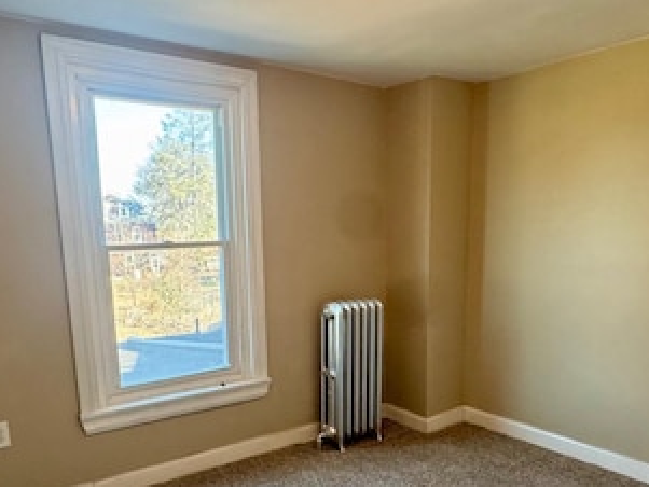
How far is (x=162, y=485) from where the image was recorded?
9.37 feet

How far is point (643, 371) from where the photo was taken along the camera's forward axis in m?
2.92

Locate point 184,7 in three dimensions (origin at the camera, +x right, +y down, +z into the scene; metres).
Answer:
(-0.56, -0.90, 2.47)

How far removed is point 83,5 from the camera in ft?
7.99

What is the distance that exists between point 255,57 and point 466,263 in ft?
5.88

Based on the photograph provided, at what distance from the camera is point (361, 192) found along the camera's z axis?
147 inches

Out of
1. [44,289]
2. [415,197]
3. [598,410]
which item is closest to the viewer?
[44,289]

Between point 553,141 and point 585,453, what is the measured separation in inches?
69.7

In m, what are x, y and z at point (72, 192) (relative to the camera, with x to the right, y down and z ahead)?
(-1.14, -0.20, 2.66)

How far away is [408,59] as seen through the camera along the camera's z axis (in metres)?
3.22

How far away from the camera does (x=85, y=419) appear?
2661 millimetres

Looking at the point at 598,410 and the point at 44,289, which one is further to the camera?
the point at 598,410

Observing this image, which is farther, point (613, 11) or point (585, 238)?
point (585, 238)

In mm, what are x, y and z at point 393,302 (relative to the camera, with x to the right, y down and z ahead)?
(460, 424, 3821)

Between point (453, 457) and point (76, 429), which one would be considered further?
point (453, 457)

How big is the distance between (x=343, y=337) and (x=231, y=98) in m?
1.45

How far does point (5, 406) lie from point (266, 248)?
1.54m

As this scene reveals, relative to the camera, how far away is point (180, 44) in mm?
2960

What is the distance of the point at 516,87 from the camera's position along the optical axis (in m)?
3.54

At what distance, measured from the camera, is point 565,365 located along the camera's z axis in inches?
128

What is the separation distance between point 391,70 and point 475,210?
100 cm

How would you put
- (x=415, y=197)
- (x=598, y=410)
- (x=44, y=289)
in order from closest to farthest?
(x=44, y=289) → (x=598, y=410) → (x=415, y=197)

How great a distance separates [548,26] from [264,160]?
1517 mm
